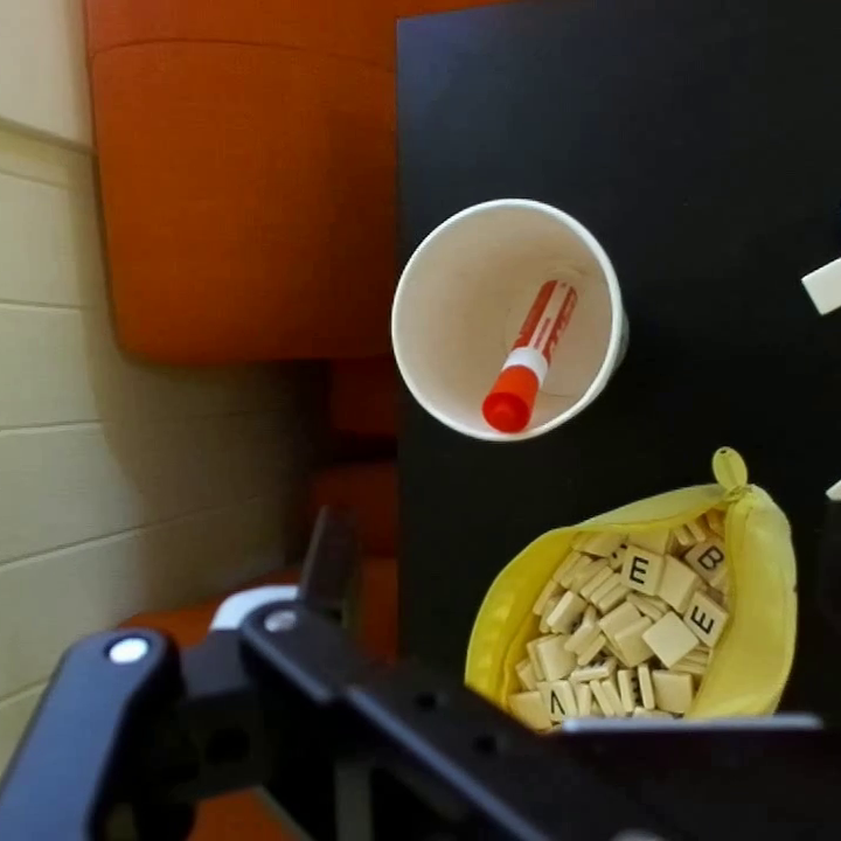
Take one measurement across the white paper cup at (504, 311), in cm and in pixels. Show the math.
Real size: about 8.9 cm
Edge pixels: (478, 205), (535, 436)
Apparent size = sqrt((535 - 478)^2 + (436 - 205)^2) = 238 px
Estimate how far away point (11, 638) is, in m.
0.543
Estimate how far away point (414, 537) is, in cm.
46.0
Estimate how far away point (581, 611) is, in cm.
41.0
